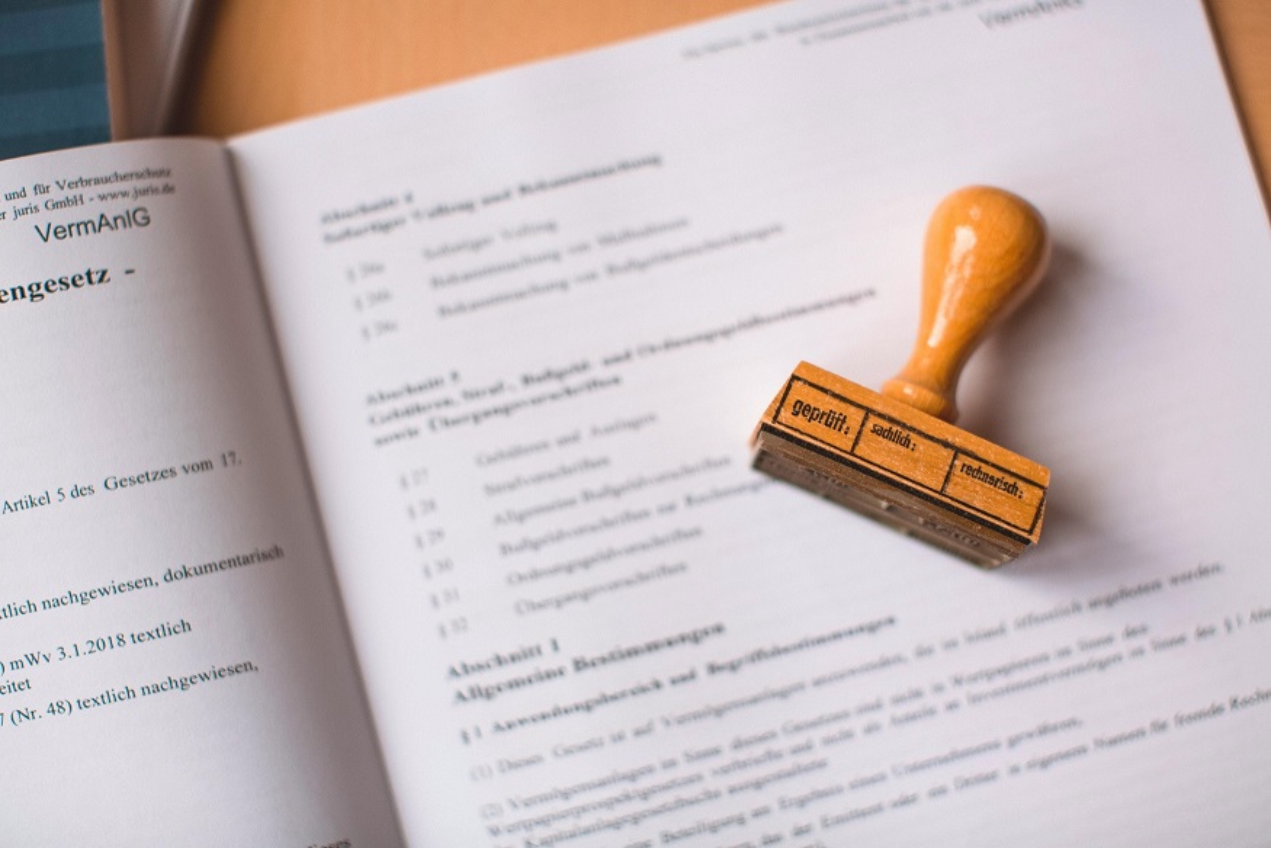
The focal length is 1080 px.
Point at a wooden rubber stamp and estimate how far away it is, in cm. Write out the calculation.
Location: (920, 407)
Endpoints: (885, 520), (998, 189)
Size in the image = √((998 - 885)² + (520 - 189)²) = 350 px
Physical size ≈ 6.7 cm
Depth = focal length · physical size / size in the image = 1080 · 6.7 / 350 = 20.7 cm
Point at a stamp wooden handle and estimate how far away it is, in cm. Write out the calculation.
Location: (968, 288)
Endpoints: (915, 407), (1008, 192)
Size in the image = √((1008 - 915)² + (407 - 192)²) = 234 px
Physical size ≈ 4.7 cm
Depth = focal length · physical size / size in the image = 1080 · 4.7 / 234 = 21.7 cm
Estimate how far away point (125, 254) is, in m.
0.229
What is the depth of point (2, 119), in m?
0.233
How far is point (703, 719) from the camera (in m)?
0.240
